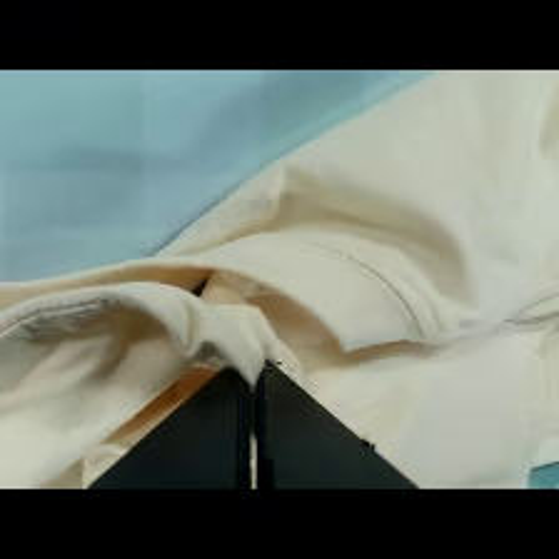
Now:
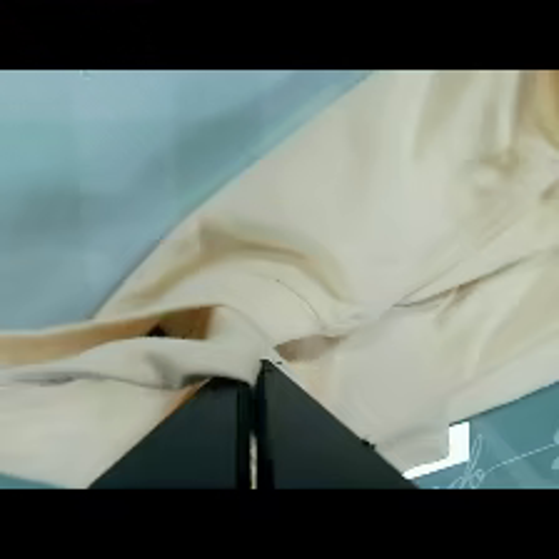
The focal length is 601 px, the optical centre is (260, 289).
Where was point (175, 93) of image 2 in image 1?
out of view
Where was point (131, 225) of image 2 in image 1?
[196, 167]
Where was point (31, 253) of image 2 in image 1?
[66, 188]
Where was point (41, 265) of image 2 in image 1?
[77, 206]
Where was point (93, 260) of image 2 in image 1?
[144, 207]
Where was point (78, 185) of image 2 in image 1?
[136, 104]
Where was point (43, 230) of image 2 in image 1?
[85, 159]
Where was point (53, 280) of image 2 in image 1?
[91, 228]
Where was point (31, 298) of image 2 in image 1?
[60, 248]
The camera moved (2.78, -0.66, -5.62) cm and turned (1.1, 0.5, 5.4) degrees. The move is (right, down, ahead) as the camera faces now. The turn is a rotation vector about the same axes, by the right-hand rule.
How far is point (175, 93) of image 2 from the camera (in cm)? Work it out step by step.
Match in image 1: out of view, so can't triangulate
Depth ≈ 23.6 cm
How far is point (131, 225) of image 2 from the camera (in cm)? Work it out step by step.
Match in image 1: (196, 167)
Lens distortion: small
Without the rotation = (196, 167) rotated by (-1.1, -0.5, -5.4) degrees = (180, 186)
Shift in x = 180 − 131 = 49 px
Pixels from centre = 180 − 260 = -80 px
Depth = (focal length × move right − pixels from centre × move ahead) ÷ shift = (601 × 2.78 − (-80) × (-5.62)) ÷ 49 = (1670.78 − 449.6) ÷ 49 = 1221.18 ÷ 49 = 24.9 cm
